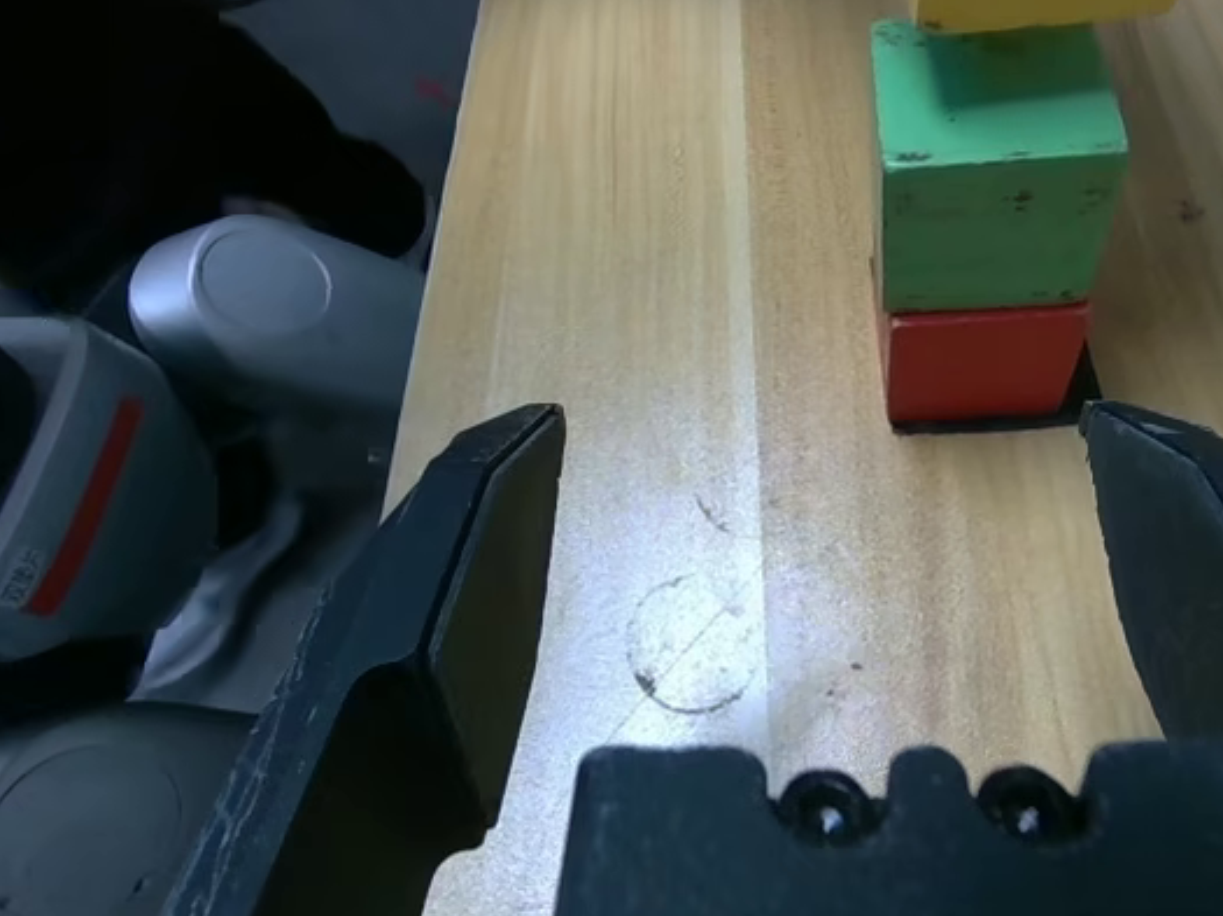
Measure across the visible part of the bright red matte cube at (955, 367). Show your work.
Real size: about 4.0 cm
Endpoints: (887, 371), (1080, 360)
Size in the image = sqrt((1080 - 887)^2 + (371 - 360)^2) = 193 px
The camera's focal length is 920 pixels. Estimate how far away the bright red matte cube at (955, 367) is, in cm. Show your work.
Depth = focal length * real size / size in the image = 920 * 4.0 / 193 = 19.1 cm
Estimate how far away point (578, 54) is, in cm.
29.5
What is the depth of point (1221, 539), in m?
0.088
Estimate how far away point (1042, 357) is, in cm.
19.1
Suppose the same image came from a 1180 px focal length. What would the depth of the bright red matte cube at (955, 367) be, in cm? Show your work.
Depth = focal length * real size / size in the image = 1180 * 4.0 / 193 = 24.5 cm
